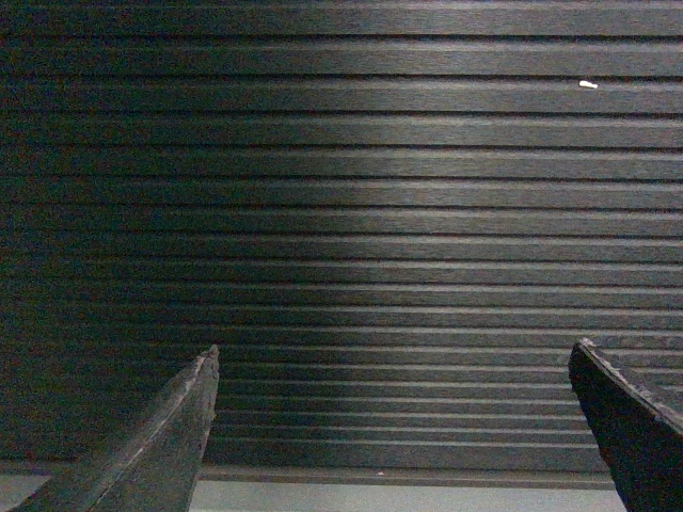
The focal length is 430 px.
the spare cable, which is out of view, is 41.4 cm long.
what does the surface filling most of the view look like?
it's a dark surface with lots of horizontal ridges or slats running across it.
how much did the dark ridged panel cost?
can't tell from the photo
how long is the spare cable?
the spare cable is 41.4 cm long.
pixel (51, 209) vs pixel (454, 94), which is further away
Pixel (51, 209)
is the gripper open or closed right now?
it's open
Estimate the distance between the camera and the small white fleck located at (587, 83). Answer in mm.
277 mm
